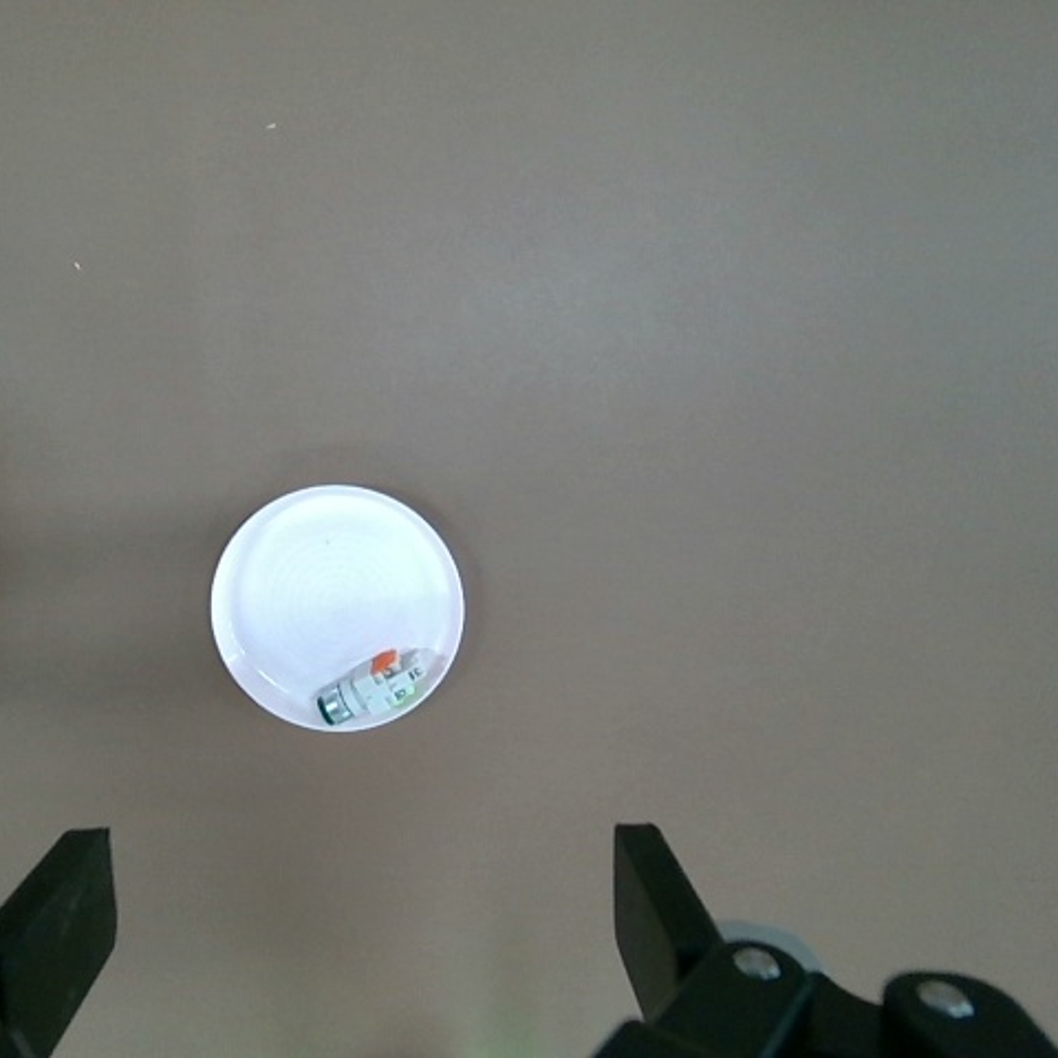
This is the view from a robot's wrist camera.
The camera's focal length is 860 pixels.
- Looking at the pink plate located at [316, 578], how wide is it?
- About 18.5 cm.
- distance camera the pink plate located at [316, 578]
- Maybe 63.4 cm.
